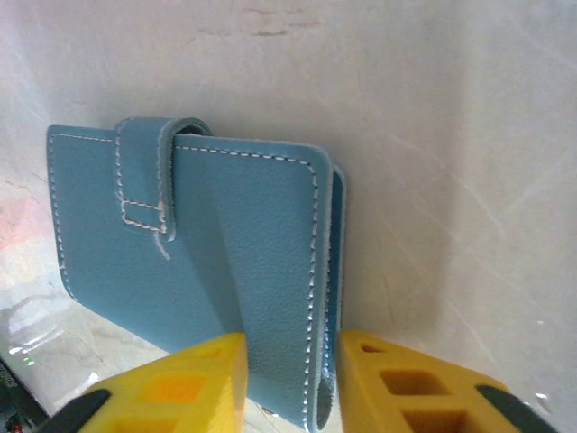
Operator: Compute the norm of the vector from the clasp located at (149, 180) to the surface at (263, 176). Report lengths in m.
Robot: 0.034
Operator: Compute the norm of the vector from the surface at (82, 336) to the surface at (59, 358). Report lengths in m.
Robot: 0.061
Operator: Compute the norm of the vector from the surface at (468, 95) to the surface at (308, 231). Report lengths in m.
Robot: 0.038
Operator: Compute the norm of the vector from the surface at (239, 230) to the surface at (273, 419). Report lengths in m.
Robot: 0.081
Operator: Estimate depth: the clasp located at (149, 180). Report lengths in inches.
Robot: 3.5
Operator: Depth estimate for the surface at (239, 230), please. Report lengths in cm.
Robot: 8.2
